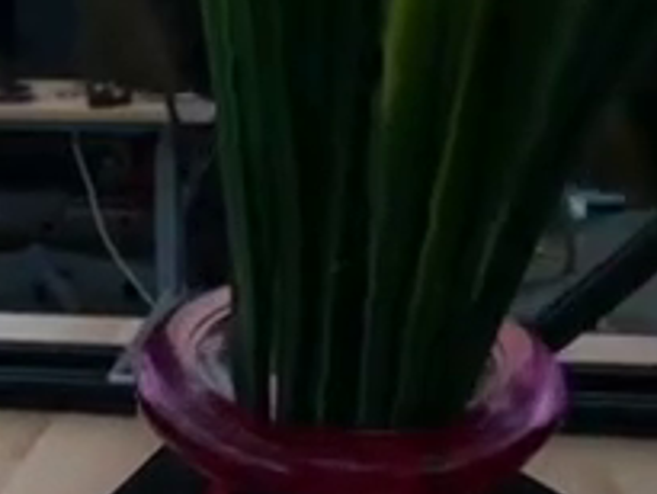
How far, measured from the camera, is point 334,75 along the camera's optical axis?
7.7 centimetres

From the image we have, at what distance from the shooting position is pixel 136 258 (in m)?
3.15

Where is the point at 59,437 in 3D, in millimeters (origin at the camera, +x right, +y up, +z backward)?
(-157, -111, -589)

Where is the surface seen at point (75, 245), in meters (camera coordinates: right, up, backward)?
(-0.803, 0.004, -3.234)

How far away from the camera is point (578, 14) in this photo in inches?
2.91

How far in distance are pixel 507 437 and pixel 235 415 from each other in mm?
22

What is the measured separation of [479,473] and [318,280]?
0.02 meters

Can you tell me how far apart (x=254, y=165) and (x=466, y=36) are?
18 millimetres

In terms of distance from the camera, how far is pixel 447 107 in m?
0.08

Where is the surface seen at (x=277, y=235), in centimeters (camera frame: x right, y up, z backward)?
(-0.4, 0.1, -8.1)

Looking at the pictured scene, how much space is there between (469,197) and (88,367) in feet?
1.97

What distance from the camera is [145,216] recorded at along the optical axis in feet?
10.21

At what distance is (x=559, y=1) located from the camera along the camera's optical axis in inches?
2.90

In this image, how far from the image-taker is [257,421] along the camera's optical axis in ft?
0.27

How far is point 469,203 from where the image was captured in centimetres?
7.8

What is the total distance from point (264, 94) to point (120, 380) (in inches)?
22.50

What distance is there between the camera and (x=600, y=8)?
0.243 feet

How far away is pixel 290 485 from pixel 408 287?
0.059 ft
